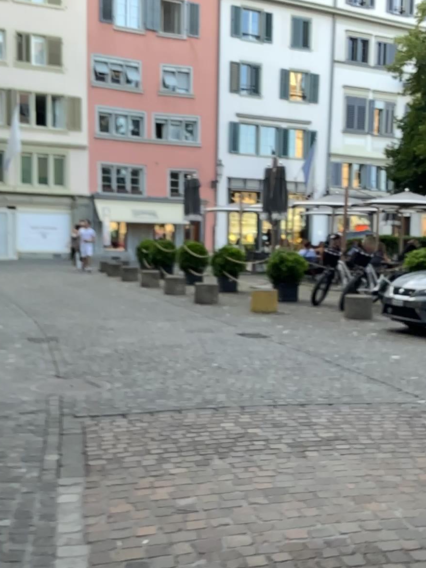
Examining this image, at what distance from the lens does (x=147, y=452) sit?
4631 millimetres

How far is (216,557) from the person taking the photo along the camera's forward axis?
10.0 ft

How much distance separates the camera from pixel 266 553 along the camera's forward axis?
3071 mm

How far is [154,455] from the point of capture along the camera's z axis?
14.9ft

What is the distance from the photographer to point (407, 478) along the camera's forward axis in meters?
4.03

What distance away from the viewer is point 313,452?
15.0 ft

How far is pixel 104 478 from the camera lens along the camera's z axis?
4.15m
